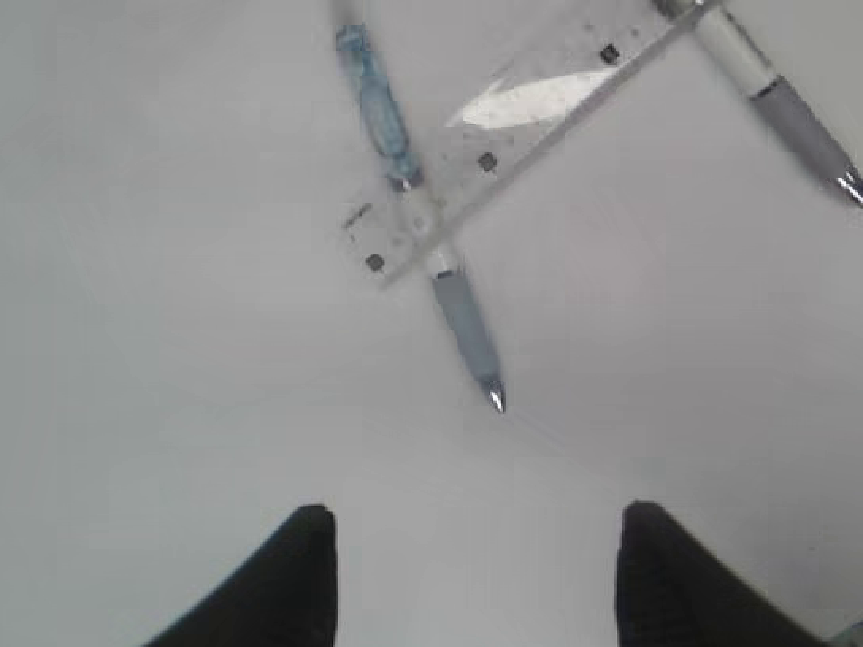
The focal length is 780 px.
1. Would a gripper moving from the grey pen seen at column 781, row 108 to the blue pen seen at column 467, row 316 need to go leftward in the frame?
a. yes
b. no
a. yes
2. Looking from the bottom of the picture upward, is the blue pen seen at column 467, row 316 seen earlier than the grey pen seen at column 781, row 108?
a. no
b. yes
b. yes
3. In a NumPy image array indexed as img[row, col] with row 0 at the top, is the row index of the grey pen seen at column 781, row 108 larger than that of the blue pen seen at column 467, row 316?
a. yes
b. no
b. no
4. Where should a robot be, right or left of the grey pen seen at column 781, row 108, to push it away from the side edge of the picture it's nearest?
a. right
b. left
a. right
